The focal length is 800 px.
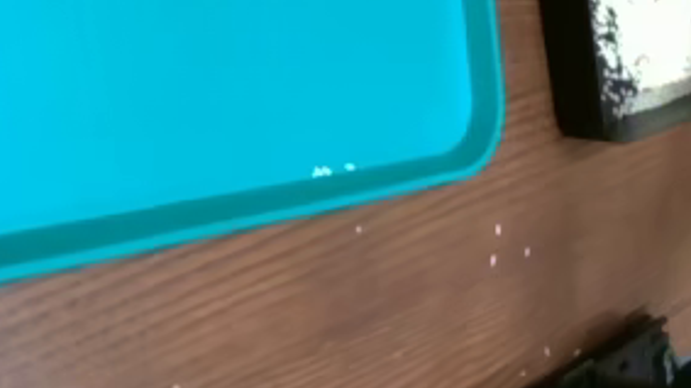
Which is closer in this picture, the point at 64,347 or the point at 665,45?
the point at 64,347

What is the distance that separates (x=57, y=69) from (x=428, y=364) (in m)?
0.258

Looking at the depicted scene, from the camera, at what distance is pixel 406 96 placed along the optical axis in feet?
1.506

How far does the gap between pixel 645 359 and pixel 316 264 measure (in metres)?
0.326

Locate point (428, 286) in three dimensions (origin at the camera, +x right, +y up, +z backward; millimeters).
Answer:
(50, -56, -472)

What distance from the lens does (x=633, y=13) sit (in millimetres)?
635

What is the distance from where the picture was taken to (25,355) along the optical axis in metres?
0.324

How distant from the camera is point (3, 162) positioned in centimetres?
32.2

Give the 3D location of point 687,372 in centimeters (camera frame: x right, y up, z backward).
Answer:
(20.9, -10.8, -45.4)

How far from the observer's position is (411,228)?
464 millimetres

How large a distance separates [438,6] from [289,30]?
0.370 feet

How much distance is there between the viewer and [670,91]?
671mm

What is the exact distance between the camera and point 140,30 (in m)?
0.359

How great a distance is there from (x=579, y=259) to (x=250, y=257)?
0.290m

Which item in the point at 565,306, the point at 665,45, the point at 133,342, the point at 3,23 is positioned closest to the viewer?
the point at 3,23

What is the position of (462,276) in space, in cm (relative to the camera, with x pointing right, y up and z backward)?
(7.4, -5.2, -49.2)

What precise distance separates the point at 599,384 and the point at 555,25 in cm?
25.0

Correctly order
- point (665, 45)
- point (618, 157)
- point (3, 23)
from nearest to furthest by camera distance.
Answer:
point (3, 23) < point (618, 157) < point (665, 45)

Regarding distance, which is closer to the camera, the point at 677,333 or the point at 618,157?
the point at 618,157

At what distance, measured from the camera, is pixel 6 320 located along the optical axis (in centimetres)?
32.0

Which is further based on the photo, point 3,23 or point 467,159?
point 467,159

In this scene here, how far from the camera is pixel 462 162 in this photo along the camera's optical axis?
475 millimetres

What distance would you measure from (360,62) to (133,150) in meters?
0.138
